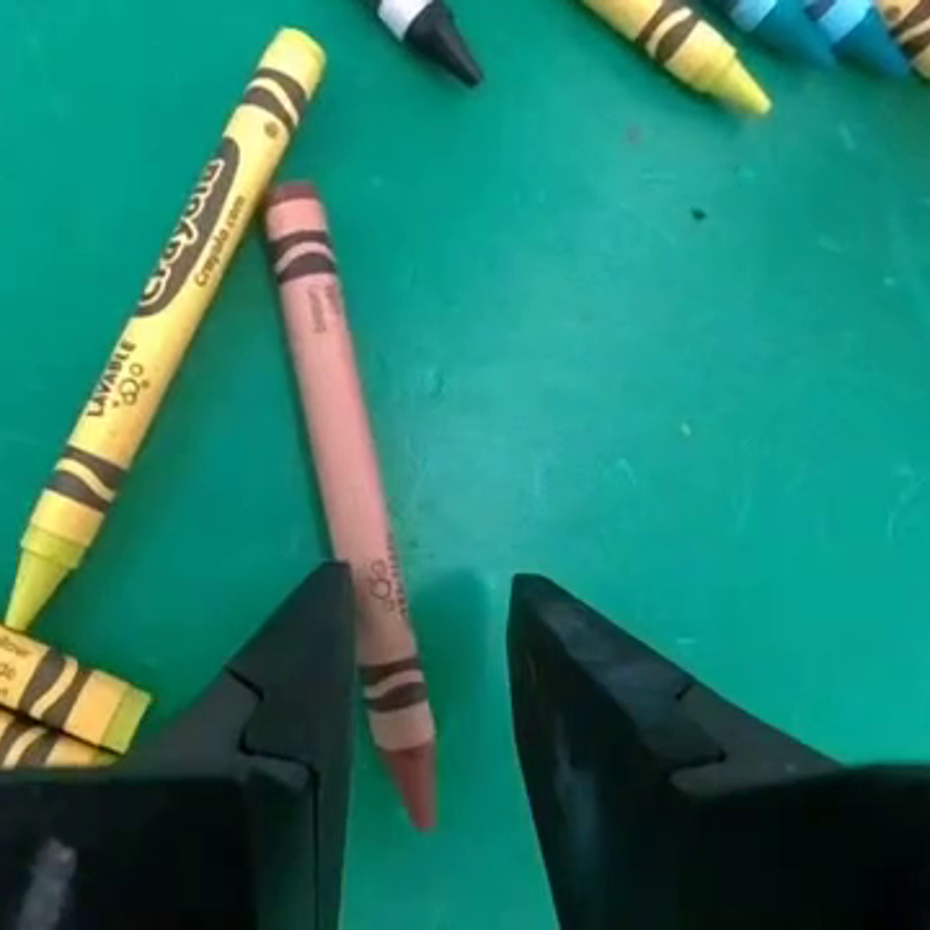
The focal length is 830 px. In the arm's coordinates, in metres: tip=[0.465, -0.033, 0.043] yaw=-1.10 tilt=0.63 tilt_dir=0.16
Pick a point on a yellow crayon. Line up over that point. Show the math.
Yellow crayon: pixel (161, 306)
Going straight down, the gripper lands at: (420, 611)
Offset right in the image ≈ -0.038 m
Offset up in the image ≈ 0.041 m
Image right, in the arm's axes = (cos(yaw), sin(yaw)) = (cos(-1.10), sin(-1.10)) = (0.454, -0.891)
Image up, in the arm's axes = (-sin(yaw), cos(yaw)) = (0.891, 0.454)
Move = offset right * image right + offset up * image up = -0.038 * (0.454, -0.891) + 0.041 * (0.891, 0.454) = (0.019, 0.052) m
Goal = tip + move = (0.465, -0.033) + (0.019, 0.052) = (0.484, 0.019) m
Length of the move = sqrt(0.019^2 + 0.052^2) = 0.055 m
Lined up to begin with (within 0.02 m)? 0.055 >= 0.02, so no
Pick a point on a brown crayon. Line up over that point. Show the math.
Brown crayon: pixel (344, 466)
Going straight down, the gripper lands at: (420, 611)
Offset right in the image ≈ -0.011 m
Offset up in the image ≈ 0.020 m
Image right, in the arm's axes = (cos(yaw), sin(yaw)) = (cos(-1.10), sin(-1.10)) = (0.454, -0.891)
Image up, in the arm's axes = (-sin(yaw), cos(yaw)) = (0.891, 0.454)
Move = offset right * image right + offset up * image up = -0.011 * (0.454, -0.891) + 0.020 * (0.891, 0.454) = (0.013, 0.019) m
Goal = tip + move = (0.465, -0.033) + (0.013, 0.019) = (0.478, -0.014) m
Length of the move = sqrt(0.013^2 + 0.019^2) = 0.023 m
Lined up to begin with (within 0.02 m)? 0.023 >= 0.02, so no
